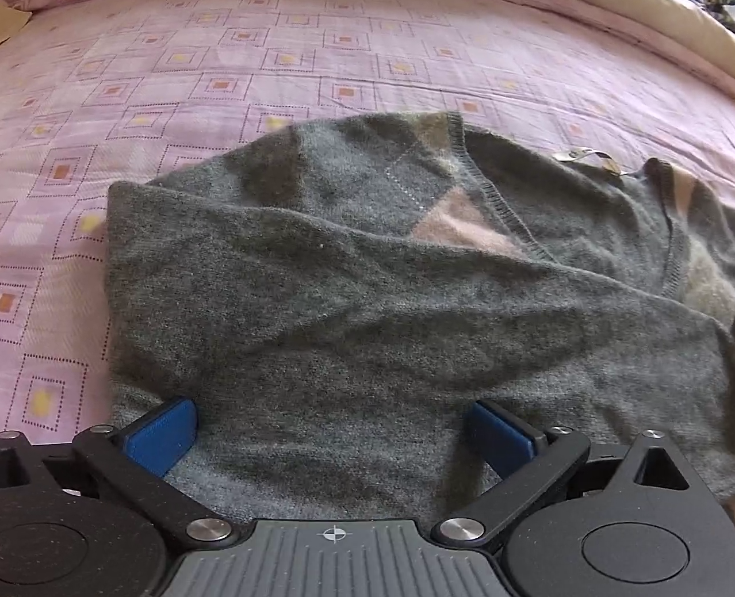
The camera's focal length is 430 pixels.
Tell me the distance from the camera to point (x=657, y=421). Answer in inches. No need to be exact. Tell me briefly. Close to 6 inches.
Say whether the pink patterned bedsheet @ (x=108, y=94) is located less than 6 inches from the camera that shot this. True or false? false
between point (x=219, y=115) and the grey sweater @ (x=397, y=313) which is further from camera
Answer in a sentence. Point (x=219, y=115) is farther.
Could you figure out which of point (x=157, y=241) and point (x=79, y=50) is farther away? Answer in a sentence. Point (x=79, y=50) is more distant.
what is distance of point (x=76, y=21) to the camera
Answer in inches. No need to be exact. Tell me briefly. Close to 12 inches.
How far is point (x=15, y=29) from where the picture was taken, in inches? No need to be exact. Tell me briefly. Approximately 12 inches.
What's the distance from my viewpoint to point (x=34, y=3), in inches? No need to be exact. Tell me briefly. Close to 12 inches.
